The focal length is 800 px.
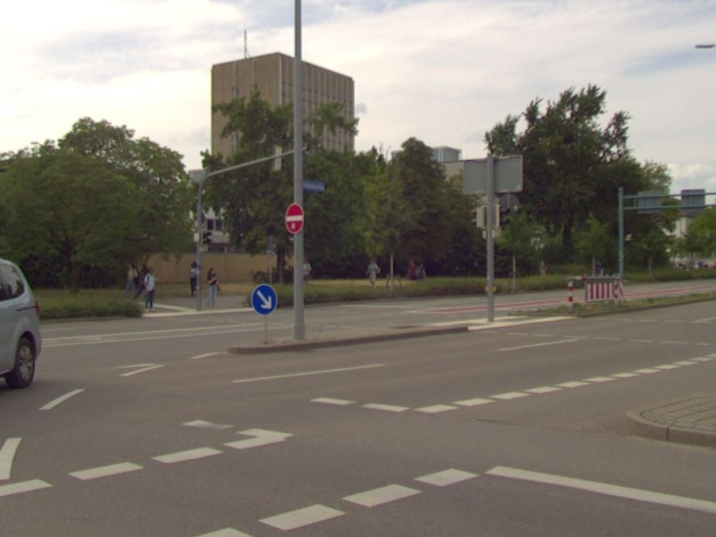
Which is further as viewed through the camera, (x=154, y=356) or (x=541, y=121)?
(x=541, y=121)

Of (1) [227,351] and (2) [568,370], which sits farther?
(1) [227,351]

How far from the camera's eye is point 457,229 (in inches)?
3066

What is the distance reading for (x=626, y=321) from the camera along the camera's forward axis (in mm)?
22416

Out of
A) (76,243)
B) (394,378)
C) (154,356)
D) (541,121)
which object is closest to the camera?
(394,378)

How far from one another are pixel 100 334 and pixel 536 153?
66.3 m

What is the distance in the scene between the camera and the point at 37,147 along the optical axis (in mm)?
34124

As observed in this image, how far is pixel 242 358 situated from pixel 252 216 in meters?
31.8

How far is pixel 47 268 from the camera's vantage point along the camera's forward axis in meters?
44.6

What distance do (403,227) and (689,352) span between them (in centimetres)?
2681

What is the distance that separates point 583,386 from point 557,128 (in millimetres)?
71479

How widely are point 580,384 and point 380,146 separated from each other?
60.9 meters

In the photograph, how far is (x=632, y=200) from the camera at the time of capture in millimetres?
79741

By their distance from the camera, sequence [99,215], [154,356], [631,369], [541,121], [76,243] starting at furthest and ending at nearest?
[541,121], [76,243], [99,215], [154,356], [631,369]

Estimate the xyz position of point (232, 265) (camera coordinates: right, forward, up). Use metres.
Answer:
(-9.57, 60.09, 0.24)

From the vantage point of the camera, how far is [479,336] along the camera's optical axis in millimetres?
18019

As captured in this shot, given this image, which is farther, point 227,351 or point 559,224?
point 559,224

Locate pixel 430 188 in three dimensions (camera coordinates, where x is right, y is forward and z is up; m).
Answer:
(5.78, 66.01, 6.31)

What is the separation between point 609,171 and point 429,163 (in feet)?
77.2

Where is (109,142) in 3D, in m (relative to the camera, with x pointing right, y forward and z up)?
(-11.15, 35.04, 5.51)

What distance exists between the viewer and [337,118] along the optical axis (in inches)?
1989

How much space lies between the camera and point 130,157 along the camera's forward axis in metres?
34.2

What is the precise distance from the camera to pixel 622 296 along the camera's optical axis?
27.9m
